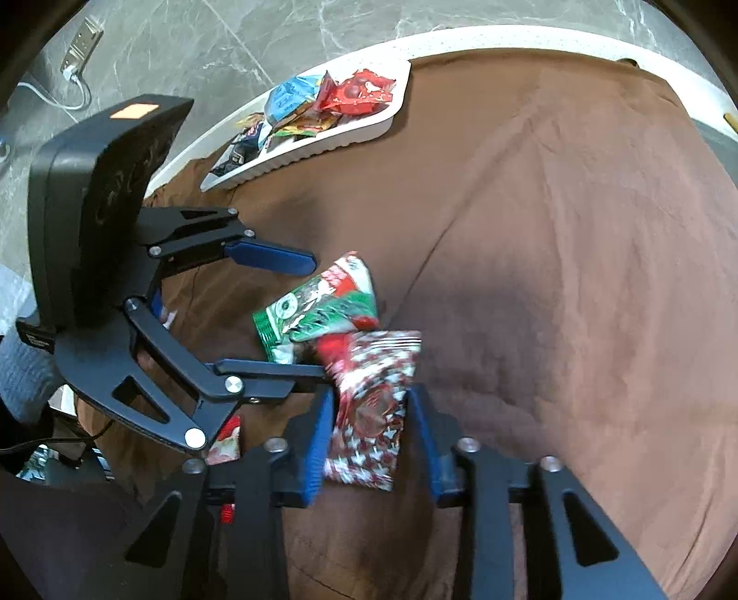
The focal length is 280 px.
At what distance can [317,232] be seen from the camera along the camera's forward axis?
200mm

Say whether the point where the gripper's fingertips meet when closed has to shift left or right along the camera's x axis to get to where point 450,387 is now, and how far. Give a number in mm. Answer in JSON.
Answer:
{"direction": "right", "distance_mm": 36}

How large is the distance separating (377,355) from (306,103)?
0.236 metres

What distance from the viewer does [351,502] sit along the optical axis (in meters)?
0.116

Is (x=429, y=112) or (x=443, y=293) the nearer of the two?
(x=443, y=293)

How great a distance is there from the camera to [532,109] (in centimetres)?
16.9

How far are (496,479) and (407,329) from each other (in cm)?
9.2

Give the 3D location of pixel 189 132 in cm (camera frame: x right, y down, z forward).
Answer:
(-35.5, -36.3, 38.4)

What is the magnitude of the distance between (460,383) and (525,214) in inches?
4.08

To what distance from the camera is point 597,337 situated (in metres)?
0.102

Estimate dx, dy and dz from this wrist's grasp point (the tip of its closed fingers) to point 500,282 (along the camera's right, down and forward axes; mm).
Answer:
(64, -54, 3)

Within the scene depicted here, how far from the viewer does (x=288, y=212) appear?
0.744ft

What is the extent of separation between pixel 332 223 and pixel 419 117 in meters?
0.141

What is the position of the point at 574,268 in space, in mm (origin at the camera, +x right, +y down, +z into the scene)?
(106, -25, 118)

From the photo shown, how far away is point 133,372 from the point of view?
0.253 ft

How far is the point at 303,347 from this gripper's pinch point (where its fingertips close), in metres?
0.039

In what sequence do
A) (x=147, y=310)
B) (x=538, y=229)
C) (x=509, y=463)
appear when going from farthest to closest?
(x=538, y=229)
(x=147, y=310)
(x=509, y=463)

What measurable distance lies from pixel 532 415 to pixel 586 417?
1.05 inches

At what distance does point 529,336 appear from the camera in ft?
0.383

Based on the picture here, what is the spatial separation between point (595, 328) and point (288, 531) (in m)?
0.189

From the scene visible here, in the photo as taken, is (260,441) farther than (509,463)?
Yes

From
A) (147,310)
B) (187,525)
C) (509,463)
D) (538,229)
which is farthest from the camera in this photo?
(538,229)

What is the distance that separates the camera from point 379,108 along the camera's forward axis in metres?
0.230

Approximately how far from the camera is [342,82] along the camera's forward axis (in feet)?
0.727

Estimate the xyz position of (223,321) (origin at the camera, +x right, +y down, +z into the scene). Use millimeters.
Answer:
(-116, 3, 205)

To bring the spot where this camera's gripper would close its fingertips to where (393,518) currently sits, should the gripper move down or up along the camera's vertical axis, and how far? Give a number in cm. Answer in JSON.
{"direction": "down", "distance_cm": 5.4}
